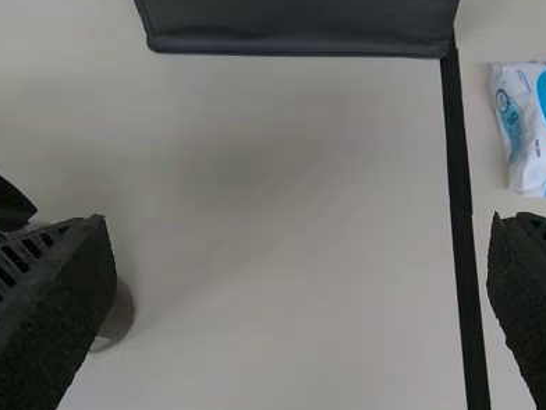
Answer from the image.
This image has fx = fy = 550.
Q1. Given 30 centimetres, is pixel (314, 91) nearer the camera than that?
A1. no

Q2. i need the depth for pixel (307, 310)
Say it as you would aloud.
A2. forty-three centimetres

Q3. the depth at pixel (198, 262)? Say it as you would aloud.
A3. forty-six centimetres

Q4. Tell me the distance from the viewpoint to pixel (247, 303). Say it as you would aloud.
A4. forty-four centimetres

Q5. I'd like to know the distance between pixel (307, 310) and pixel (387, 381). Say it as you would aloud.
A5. eight centimetres

